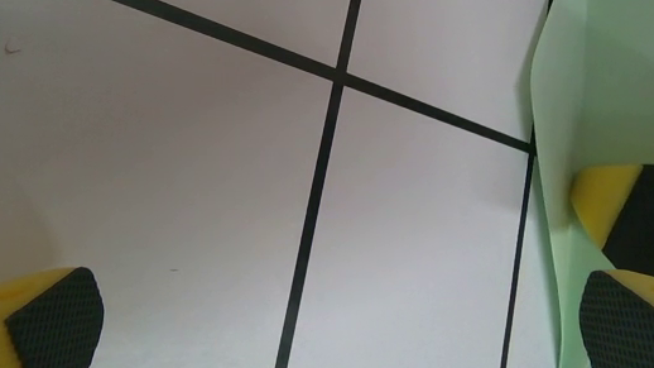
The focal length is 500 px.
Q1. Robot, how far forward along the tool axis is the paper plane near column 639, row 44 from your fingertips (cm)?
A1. 15.1

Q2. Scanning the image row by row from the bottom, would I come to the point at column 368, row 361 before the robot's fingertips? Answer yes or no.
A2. yes

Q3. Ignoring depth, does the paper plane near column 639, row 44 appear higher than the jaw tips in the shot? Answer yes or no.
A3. yes

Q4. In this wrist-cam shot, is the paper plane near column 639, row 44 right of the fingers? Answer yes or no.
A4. yes

